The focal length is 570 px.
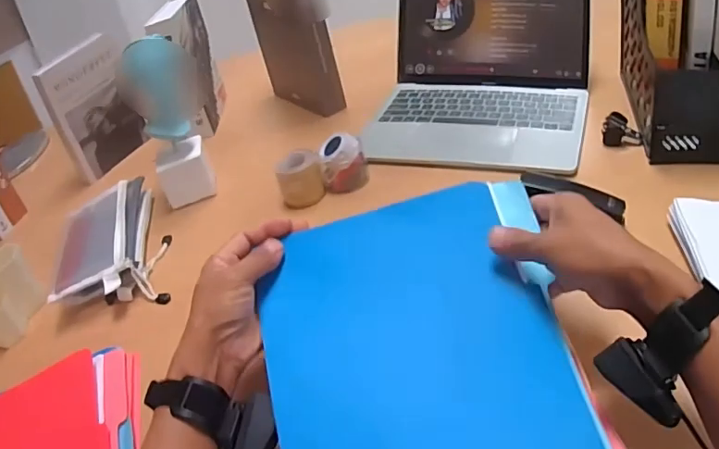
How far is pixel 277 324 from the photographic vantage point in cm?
45.3

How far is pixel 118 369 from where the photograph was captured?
0.540 metres

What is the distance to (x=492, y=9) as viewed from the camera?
821mm

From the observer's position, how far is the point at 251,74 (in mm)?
1089

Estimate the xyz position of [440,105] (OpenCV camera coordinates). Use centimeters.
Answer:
(11.6, -17.4, 81.6)

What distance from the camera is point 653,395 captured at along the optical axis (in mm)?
339

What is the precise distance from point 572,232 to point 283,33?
1.907ft

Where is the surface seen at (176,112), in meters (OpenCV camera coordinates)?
(-0.249, -0.153, 0.733)

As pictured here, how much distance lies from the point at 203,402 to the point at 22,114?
2524 mm

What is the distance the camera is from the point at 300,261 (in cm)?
47.3

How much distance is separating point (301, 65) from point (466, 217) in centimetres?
48.7

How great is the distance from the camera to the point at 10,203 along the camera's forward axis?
0.877 m

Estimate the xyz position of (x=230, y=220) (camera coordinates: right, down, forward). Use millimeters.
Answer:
(-165, -6, 715)

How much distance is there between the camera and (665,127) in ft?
1.971

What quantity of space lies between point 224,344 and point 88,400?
0.697ft

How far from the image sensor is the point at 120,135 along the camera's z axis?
0.933m
